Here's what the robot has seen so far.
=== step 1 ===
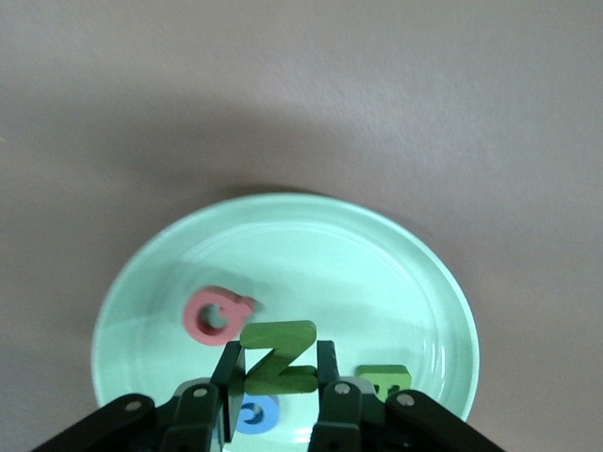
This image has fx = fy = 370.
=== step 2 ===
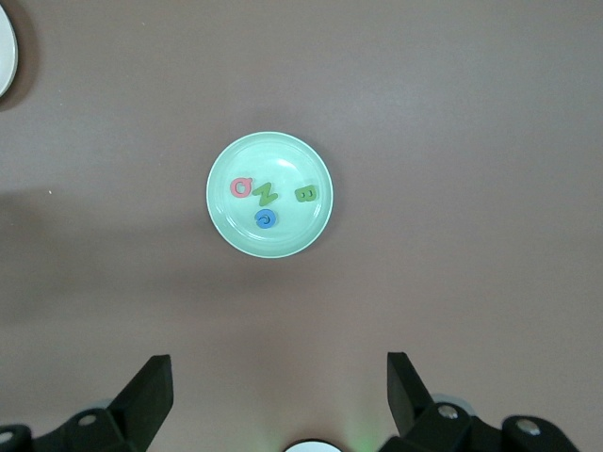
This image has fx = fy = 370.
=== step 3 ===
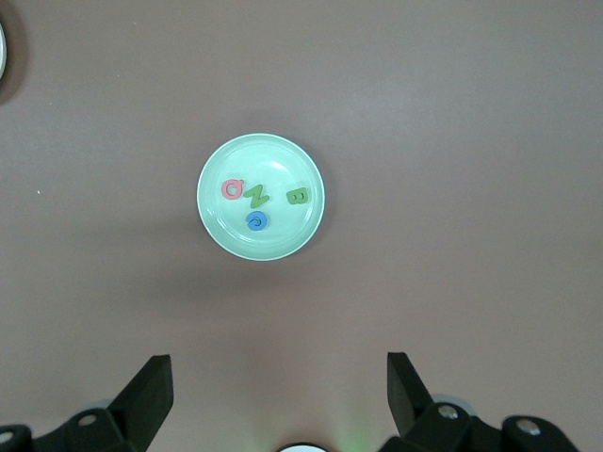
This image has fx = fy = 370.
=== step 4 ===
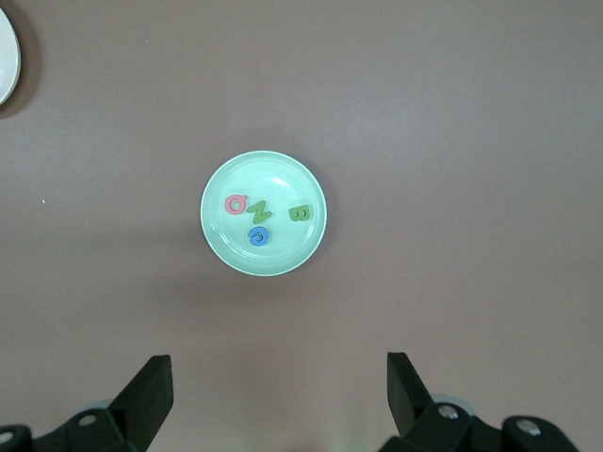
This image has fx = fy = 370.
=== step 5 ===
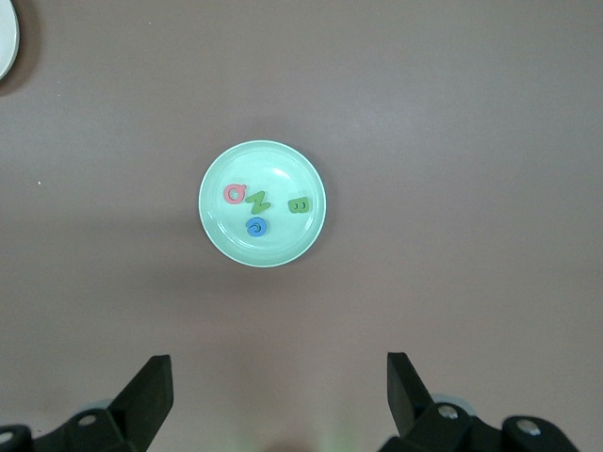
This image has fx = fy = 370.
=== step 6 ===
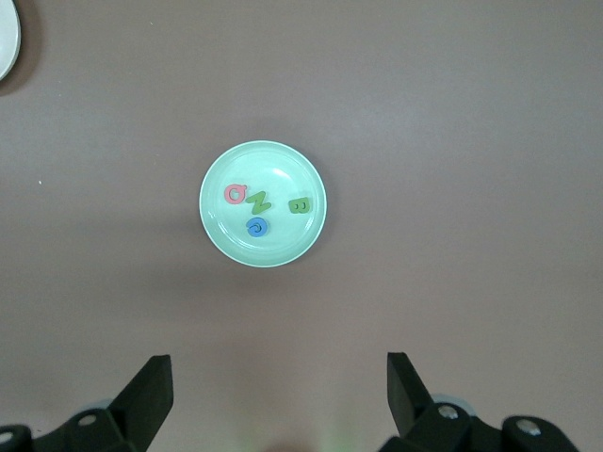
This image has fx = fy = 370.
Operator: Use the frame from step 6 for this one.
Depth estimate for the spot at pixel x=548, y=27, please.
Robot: 537 mm
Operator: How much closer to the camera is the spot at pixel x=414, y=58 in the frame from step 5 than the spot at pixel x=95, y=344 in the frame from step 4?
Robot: 90 mm
